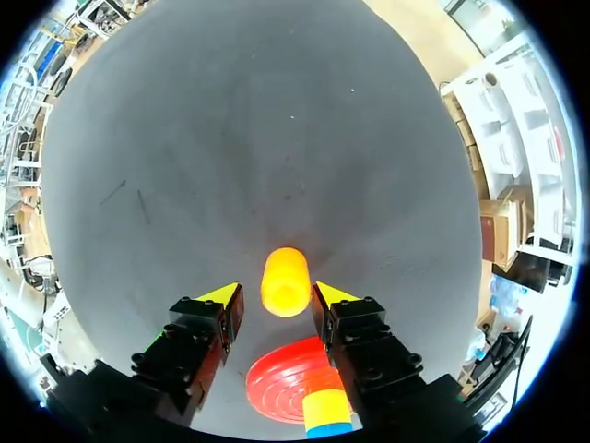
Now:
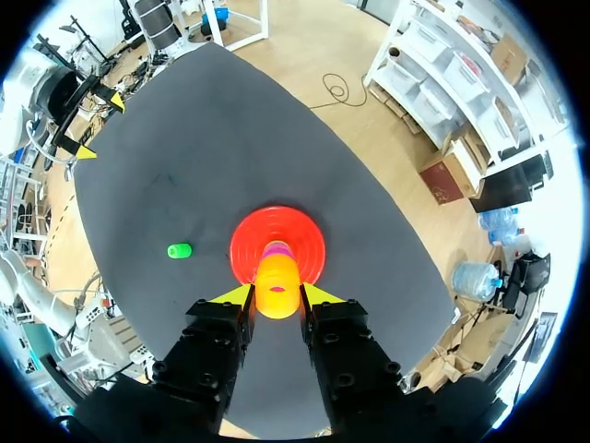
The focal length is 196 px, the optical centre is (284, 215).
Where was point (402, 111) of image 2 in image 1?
[471, 139]
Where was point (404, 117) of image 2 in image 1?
[470, 147]
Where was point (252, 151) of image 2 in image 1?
[349, 201]
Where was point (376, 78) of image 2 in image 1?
[457, 93]
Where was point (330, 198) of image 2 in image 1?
[429, 327]
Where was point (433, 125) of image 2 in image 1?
[496, 173]
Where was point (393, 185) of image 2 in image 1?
hidden
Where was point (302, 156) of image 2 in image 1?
[436, 248]
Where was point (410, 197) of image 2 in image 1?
hidden
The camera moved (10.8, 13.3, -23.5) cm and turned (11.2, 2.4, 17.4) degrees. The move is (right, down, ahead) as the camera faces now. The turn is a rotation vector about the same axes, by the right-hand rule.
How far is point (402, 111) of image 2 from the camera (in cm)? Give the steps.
Same point in image 1: (471, 139)
Lens distortion: too large to triangulate
Depth by eye ≈ 118.3 cm
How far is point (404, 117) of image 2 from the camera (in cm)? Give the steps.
Same point in image 1: (470, 147)
Lens distortion: too large to triangulate
Depth by eye ≈ 118.2 cm
